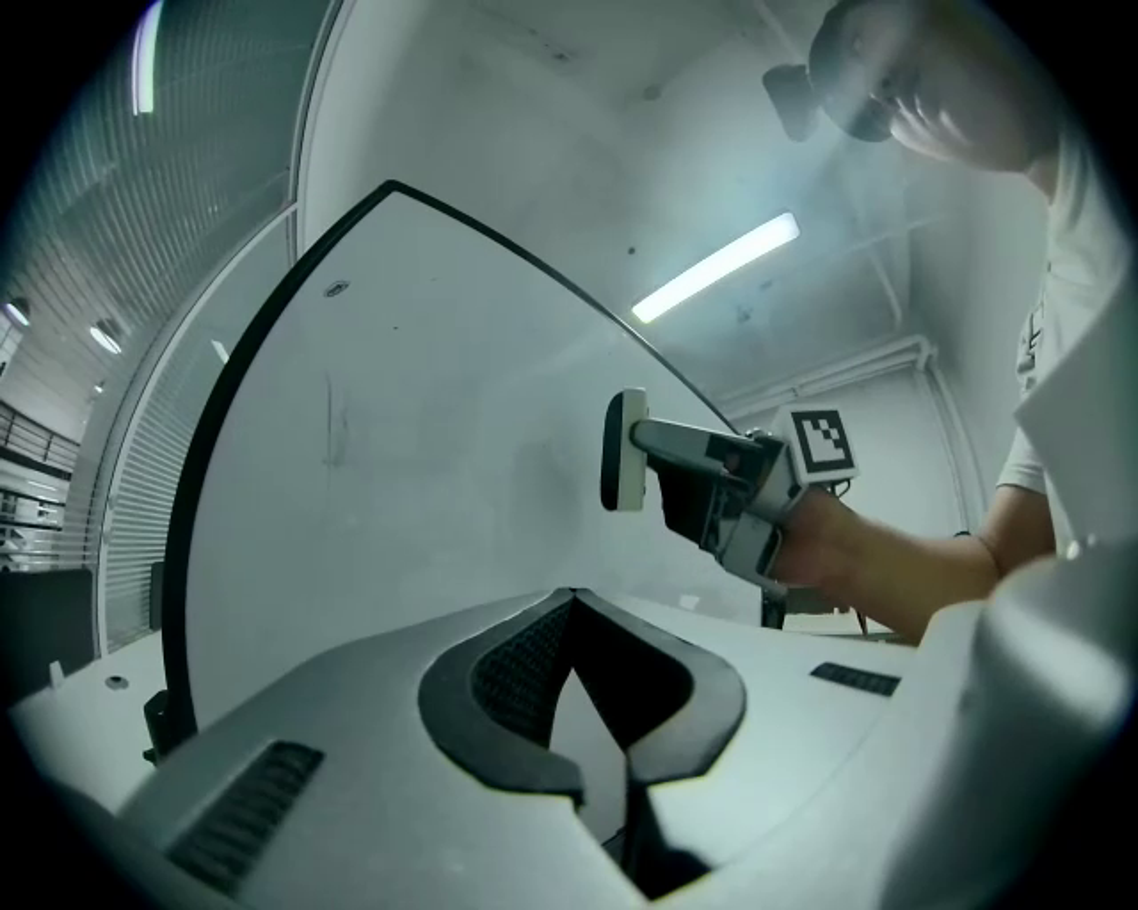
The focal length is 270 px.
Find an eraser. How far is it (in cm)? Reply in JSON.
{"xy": [623, 452], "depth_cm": 22.5}
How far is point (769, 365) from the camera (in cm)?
206.6
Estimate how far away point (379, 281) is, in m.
0.202
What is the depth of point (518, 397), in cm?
28.1
